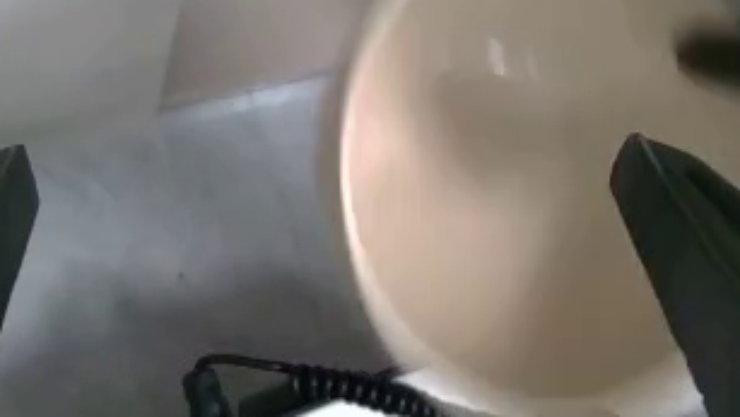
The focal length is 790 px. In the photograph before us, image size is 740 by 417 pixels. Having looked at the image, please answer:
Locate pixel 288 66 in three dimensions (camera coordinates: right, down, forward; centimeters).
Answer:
(-7.1, -12.0, 65.9)

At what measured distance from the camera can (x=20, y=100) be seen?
498 millimetres

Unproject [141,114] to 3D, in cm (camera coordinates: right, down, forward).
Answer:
(-18.7, -7.6, 62.0)

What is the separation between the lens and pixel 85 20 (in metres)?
0.425

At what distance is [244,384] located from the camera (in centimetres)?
74.0

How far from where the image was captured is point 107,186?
73.4cm

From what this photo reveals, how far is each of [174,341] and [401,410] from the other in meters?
0.285

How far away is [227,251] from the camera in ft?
2.506

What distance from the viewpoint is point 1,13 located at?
0.381m

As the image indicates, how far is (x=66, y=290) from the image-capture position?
2.299 feet

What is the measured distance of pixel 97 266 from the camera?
0.716 meters

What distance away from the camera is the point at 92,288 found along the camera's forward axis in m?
0.710

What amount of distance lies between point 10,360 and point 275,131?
0.340 metres

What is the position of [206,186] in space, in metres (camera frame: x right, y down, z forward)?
(-0.165, -0.021, 0.770)
